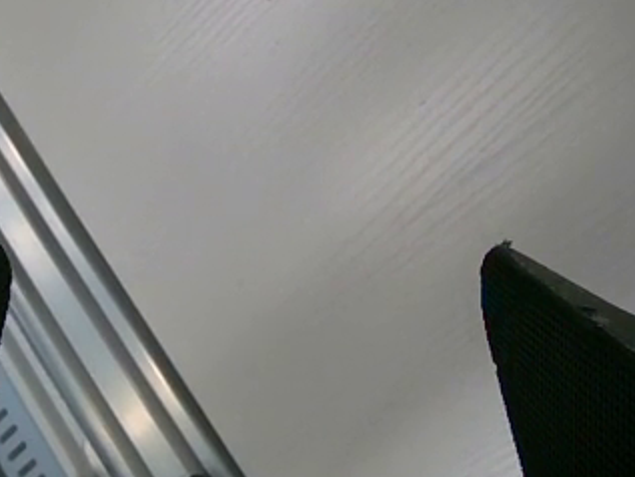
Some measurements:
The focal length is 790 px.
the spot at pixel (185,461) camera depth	39.9 cm
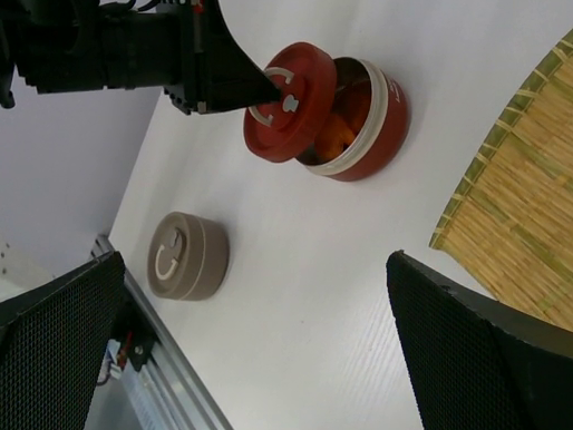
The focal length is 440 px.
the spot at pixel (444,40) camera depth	39.7 cm
